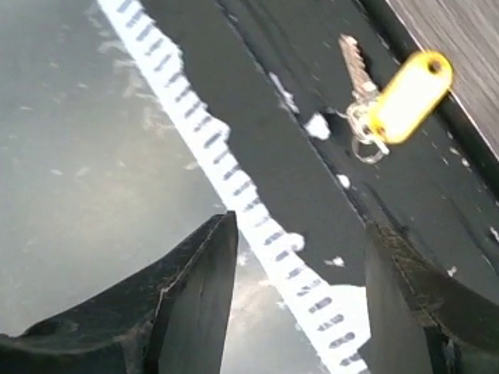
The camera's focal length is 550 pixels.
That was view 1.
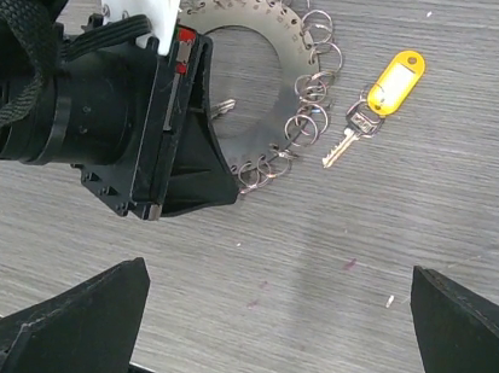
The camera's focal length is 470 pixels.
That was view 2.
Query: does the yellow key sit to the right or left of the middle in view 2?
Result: right
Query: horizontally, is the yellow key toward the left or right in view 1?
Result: right
